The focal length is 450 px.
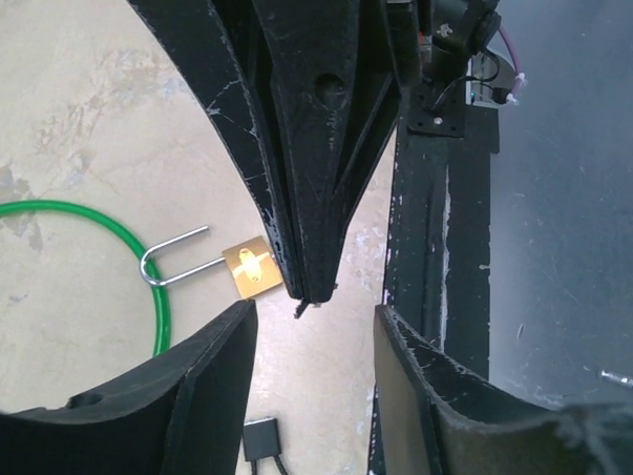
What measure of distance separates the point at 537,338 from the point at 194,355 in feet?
1.450

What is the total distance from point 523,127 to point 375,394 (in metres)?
0.366

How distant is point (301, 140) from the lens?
0.116 m

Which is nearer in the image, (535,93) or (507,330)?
(507,330)

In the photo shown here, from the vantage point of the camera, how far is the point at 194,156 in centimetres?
52.9

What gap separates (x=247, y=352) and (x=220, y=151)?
42.6 centimetres

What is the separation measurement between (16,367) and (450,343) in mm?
423

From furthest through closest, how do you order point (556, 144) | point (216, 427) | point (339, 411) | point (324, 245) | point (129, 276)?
point (556, 144) > point (129, 276) > point (339, 411) > point (324, 245) > point (216, 427)

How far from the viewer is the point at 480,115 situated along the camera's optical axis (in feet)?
1.798

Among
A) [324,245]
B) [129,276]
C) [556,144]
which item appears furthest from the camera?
[556,144]

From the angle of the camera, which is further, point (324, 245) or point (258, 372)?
point (258, 372)

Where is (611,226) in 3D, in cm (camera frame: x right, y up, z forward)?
(33.8, 1.3, 49.8)

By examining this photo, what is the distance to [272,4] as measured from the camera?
0.091 metres

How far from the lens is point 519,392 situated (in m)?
0.431

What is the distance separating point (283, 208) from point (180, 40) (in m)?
0.051

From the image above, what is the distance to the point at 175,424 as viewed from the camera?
7.5cm

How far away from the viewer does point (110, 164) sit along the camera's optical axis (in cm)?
52.3

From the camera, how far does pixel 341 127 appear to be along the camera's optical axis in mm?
113

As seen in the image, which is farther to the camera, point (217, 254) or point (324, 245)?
point (217, 254)

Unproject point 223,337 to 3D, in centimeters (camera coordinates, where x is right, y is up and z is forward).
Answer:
(-2.2, -2.4, 10.8)

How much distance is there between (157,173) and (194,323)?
0.586ft

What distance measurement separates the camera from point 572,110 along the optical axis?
55.5 centimetres

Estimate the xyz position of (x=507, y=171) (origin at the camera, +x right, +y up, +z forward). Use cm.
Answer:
(22.6, 7.7, 52.1)
